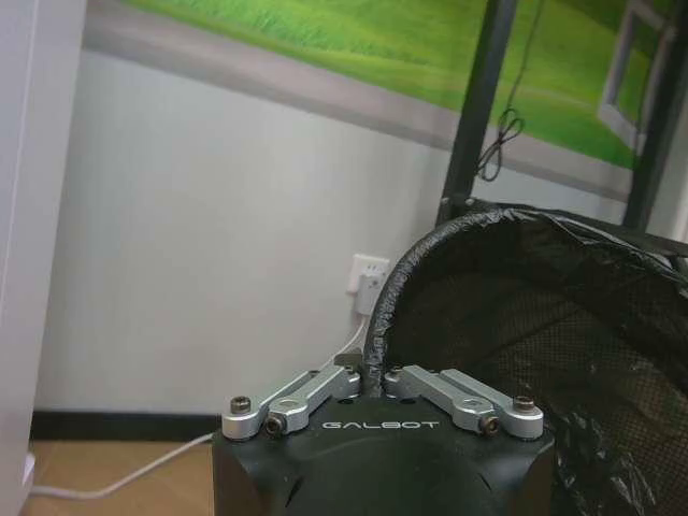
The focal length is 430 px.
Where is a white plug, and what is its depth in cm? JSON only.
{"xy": [371, 284], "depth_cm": 88.4}
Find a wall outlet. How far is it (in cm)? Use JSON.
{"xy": [363, 263], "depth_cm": 90.0}
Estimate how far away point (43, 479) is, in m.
0.672
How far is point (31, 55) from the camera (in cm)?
34.5
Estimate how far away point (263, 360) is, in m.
0.872
